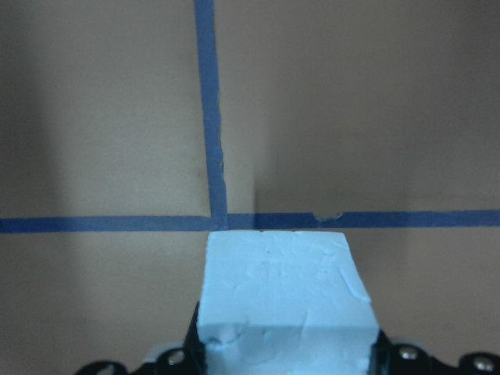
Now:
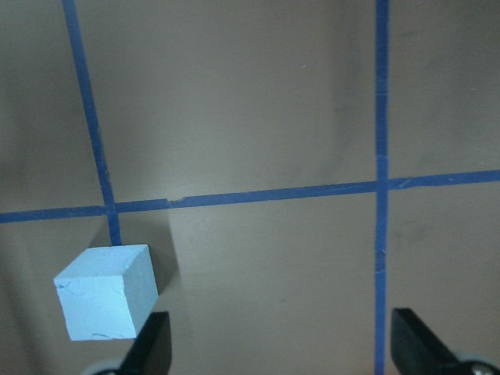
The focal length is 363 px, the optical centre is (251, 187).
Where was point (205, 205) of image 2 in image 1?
[373, 226]
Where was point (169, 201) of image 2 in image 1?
[316, 216]
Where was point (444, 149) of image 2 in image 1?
out of view
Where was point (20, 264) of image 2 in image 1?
[64, 295]
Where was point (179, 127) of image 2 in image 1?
[356, 98]
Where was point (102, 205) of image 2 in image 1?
[207, 215]
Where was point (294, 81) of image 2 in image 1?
out of view
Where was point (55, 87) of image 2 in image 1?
[156, 16]
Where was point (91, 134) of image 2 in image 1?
[205, 101]
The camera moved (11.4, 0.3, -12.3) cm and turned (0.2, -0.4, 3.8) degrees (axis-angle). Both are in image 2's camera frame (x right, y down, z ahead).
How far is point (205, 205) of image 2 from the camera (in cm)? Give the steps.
Match in image 1: (373, 226)
Lens distortion: small
Corrected for the turn = (373, 226) rotated by (-0.2, 0.4, -3.8) degrees = (378, 219)
Shift in x = 378 - 205 = 173 px
Pixels from centre = 378 - 251 = 127 px
Depth = (focal length * move right - pixels from centre * move ahead) / shift = (363 * 11.4 - 127 * (-12.3)) / 173 = (4138.2 - (-1562.1)) / 173 = 5700.3 / 173 = 32.9 cm
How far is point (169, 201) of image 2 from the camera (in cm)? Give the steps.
Match in image 1: (316, 216)
Lens distortion: small
Corrected for the turn = (316, 216) rotated by (-0.2, 0.4, -3.8) degrees = (320, 213)
Shift in x = 320 - 169 = 151 px
Pixels from centre = 320 - 251 = 69 px
Depth = (focal length * move right - pixels from centre * move ahead) / shift = (363 * 11.4 - 69 * (-12.3)) / 151 = (4138.2 - (-848.7)) / 151 = 4986.9 / 151 = 33.0 cm
